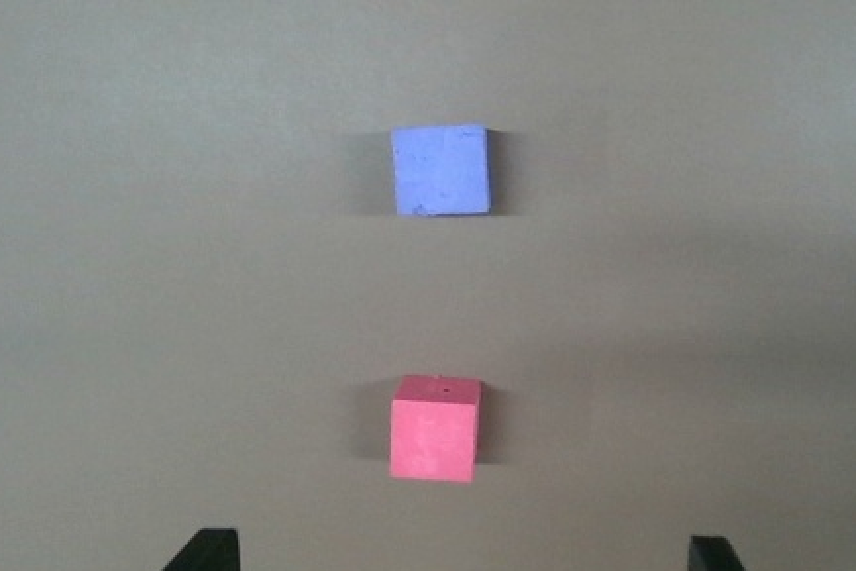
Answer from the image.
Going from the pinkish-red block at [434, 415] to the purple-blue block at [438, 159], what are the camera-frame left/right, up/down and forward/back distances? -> 0 inches right, then 7 inches up, then 1 inch back.
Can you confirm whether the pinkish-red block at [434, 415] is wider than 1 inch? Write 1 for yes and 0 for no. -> 1
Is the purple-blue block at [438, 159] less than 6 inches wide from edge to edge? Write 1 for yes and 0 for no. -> 1
